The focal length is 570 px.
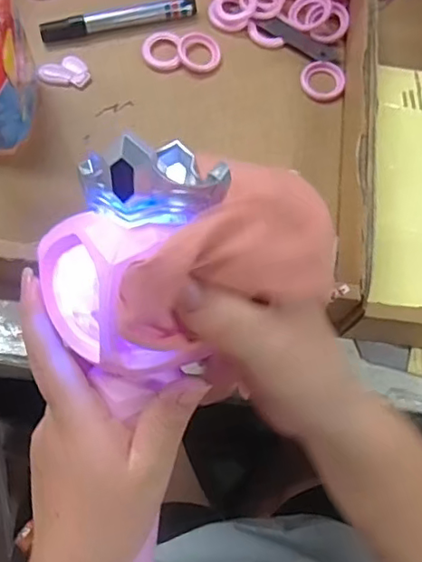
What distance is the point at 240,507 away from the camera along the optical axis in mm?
908

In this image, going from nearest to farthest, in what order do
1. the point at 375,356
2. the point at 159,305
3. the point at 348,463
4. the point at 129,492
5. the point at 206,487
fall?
the point at 159,305, the point at 129,492, the point at 348,463, the point at 375,356, the point at 206,487

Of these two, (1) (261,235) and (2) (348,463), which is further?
(2) (348,463)

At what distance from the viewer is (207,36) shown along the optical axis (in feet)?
1.66

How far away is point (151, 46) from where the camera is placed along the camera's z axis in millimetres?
500

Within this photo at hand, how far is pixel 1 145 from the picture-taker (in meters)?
0.44

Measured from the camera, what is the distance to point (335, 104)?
494 millimetres

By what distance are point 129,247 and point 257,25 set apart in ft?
1.16

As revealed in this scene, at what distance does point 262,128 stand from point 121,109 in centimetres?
11.8

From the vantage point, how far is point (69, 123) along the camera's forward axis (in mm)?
474

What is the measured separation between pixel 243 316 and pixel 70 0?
1.369 feet

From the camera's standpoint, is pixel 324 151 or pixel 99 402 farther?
pixel 324 151

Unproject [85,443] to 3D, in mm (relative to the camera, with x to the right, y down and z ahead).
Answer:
(-56, 73, 247)

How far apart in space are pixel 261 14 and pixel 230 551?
45.7 cm

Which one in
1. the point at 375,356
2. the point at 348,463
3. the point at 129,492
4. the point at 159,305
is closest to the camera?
the point at 159,305

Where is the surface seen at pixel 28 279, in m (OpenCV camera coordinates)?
(-0.088, -0.001, 0.271)

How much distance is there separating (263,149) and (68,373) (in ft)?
0.96

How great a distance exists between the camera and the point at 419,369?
1.382ft

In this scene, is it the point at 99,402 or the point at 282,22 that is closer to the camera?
the point at 99,402

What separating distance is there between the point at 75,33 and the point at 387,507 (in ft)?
1.46

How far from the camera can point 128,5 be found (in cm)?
51.1

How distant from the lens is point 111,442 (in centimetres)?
25.1

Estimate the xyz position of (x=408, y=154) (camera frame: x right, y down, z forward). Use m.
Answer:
(0.155, -0.099, 0.465)
